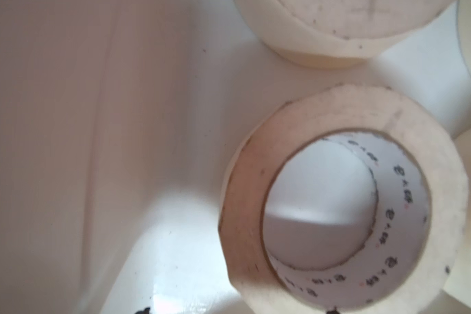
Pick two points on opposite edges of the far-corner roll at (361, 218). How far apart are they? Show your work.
True size ~ 11.2 cm
Opposite edges: (223, 203), (462, 229)
Size in pixels = sqrt((462 - 223)**2 + (229 - 203)**2) = 240 px
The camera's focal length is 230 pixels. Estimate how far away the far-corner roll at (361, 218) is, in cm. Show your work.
Distance from the camera = focal length * true size / size in pixels = 230 * 11.2 / 240 = 10.7 cm
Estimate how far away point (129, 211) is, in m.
0.130
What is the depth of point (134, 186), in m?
0.128
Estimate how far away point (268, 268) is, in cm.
10.4
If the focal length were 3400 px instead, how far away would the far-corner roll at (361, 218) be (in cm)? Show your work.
Distance from the camera = focal length * true size / size in pixels = 3400 * 11.2 / 240 = 158.7 cm
